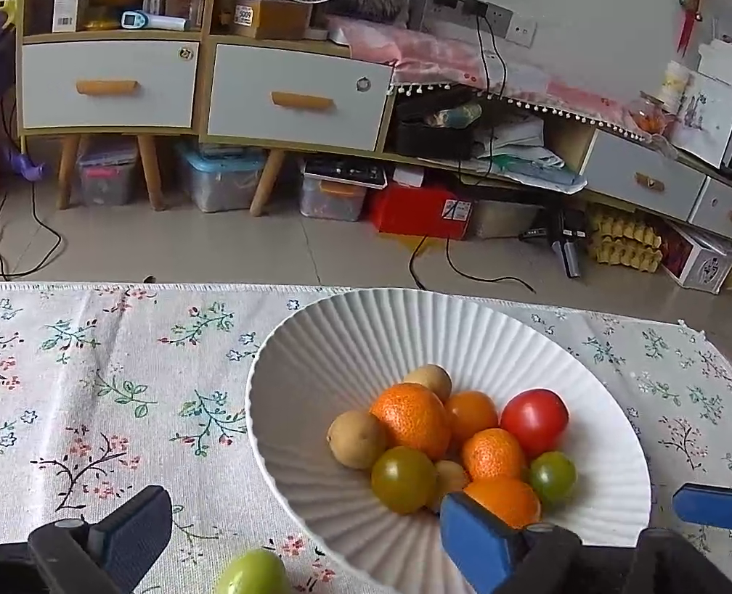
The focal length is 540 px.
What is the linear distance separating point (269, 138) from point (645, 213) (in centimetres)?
112.3

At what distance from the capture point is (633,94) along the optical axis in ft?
4.73

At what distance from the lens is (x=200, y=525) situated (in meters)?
0.21

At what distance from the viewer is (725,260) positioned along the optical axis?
153.1 centimetres

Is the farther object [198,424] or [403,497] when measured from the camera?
[198,424]

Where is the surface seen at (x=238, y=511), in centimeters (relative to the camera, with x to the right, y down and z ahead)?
(-5.6, 9.6, 22.4)

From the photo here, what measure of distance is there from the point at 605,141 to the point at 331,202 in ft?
2.31

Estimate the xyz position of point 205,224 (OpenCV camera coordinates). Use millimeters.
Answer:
(-338, -161, 1122)

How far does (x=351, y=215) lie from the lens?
49.46 inches

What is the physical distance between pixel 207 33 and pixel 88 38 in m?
0.23

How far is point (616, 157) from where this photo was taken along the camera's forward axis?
1263 millimetres

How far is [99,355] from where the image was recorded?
281 millimetres

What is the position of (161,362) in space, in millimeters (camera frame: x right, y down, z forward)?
(-116, 36, 293)

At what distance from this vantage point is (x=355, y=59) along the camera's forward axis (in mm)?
1020

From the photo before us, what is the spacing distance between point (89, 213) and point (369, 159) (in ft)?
2.08

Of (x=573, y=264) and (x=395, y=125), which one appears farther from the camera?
(x=573, y=264)

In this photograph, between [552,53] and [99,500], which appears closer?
[99,500]

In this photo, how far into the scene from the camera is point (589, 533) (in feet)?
0.72

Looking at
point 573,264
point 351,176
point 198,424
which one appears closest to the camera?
point 198,424

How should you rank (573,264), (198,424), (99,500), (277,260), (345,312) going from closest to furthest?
(99,500) → (198,424) → (345,312) → (277,260) → (573,264)

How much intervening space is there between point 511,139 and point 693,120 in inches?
28.44

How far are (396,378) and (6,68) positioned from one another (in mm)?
1108

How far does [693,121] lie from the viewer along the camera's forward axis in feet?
4.60
